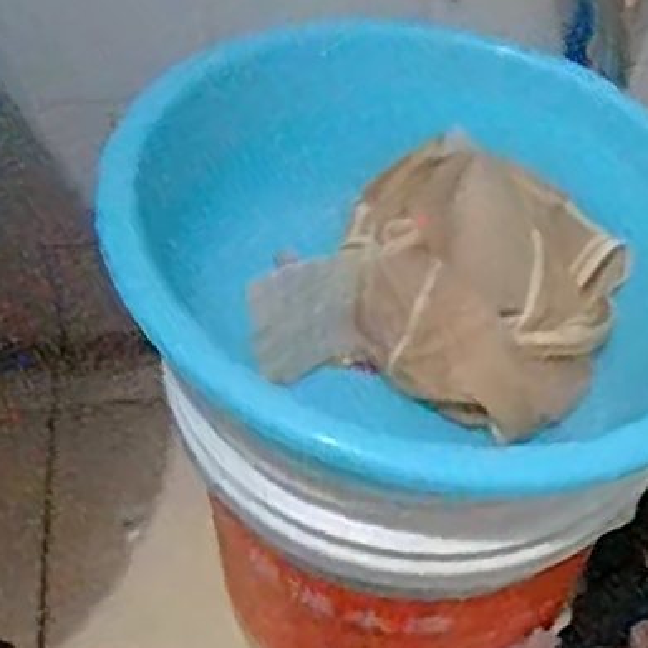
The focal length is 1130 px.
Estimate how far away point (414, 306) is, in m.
0.613
